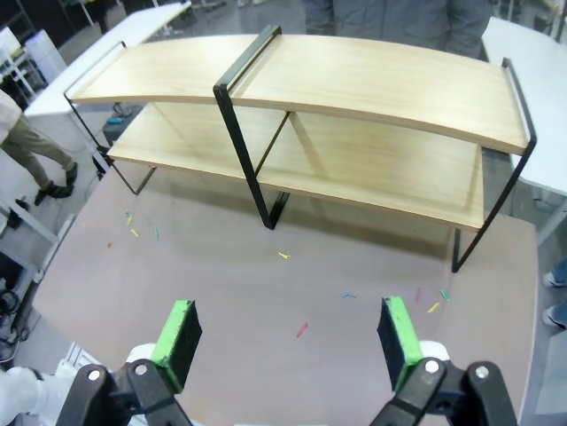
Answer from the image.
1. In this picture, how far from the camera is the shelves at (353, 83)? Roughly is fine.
around 0.39 metres
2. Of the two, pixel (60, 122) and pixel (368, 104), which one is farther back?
pixel (60, 122)
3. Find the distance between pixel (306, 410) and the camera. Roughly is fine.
around 0.48 metres
